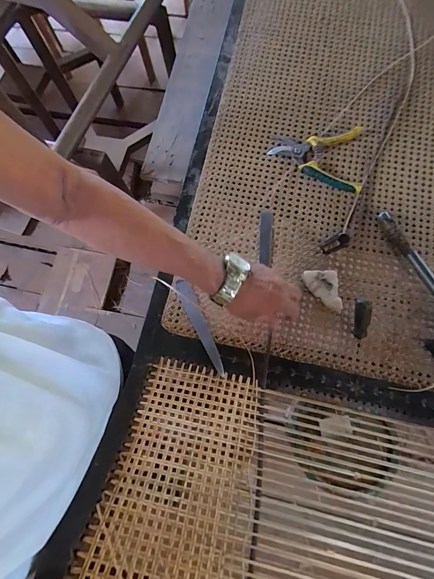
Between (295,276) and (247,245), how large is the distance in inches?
4.09

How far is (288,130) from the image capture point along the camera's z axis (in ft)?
1.96

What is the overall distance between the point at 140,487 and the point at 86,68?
2070mm

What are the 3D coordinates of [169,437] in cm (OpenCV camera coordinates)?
(-7.1, 22.2, 44.1)

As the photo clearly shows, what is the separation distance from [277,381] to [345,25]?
0.78m

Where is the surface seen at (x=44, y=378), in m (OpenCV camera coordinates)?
(-0.170, 0.088, 0.290)

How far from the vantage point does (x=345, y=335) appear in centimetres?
50.4

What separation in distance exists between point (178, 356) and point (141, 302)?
0.86 metres

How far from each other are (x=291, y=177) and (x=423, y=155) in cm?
26.3

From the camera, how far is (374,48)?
0.63m

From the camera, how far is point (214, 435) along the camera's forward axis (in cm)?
44.4

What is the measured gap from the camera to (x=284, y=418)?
1.521 feet

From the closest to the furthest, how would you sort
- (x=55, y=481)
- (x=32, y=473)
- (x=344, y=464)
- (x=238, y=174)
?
(x=32, y=473) < (x=55, y=481) < (x=344, y=464) < (x=238, y=174)

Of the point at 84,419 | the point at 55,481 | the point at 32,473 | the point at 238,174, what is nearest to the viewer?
the point at 32,473

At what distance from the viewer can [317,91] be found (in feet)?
2.03

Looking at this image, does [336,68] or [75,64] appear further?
[75,64]

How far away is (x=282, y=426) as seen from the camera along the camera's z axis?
456 millimetres

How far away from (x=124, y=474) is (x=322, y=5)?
103.5 cm

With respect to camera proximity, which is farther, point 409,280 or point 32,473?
point 409,280

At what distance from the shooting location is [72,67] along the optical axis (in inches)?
67.08

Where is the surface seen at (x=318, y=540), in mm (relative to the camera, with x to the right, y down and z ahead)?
(128, 315, 368)

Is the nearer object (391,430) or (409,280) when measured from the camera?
(391,430)

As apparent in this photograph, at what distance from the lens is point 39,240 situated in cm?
148.2
